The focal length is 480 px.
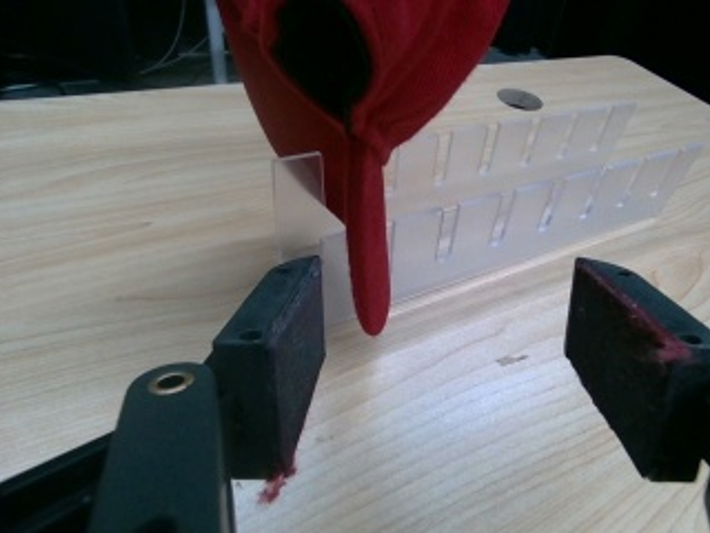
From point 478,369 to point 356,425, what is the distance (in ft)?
0.24

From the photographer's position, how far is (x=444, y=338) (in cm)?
26.3

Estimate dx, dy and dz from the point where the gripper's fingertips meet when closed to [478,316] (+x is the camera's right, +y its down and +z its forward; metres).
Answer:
(0.052, 0.023, 0.165)

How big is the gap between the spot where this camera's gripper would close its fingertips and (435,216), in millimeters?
133

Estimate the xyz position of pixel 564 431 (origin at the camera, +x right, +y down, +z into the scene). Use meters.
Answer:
(0.104, 0.082, 0.226)

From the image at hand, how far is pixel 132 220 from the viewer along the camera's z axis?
1.018 ft

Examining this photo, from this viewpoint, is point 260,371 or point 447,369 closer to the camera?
point 260,371

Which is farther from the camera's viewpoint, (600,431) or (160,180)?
(160,180)

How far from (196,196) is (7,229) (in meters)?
0.10

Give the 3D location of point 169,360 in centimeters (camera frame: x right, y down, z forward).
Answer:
(-8.9, 4.6, 24.2)

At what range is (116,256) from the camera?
28.8 centimetres

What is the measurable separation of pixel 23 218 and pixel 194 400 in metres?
0.30

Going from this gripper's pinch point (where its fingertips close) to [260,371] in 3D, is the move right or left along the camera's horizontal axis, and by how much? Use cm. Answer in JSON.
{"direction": "left", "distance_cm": 3.5}

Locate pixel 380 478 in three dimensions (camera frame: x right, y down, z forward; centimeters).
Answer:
(1.1, 9.2, 20.7)

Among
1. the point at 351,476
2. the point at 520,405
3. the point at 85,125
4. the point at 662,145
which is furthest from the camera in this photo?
the point at 662,145

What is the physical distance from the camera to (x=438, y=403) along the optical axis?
234 millimetres

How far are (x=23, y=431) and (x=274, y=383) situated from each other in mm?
196

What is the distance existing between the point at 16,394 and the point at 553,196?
0.945ft

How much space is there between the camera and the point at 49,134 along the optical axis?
1.209 feet

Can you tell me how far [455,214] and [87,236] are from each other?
216 millimetres

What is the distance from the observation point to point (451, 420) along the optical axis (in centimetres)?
22.8

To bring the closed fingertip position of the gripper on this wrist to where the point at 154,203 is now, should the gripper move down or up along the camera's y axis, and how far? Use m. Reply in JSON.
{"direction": "up", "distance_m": 0.047}

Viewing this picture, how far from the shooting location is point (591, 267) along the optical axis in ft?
0.30

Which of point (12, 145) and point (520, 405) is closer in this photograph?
point (520, 405)

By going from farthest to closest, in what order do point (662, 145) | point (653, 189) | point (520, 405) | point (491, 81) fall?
point (491, 81), point (662, 145), point (653, 189), point (520, 405)

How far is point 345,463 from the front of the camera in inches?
8.32

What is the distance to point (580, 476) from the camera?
0.21 meters
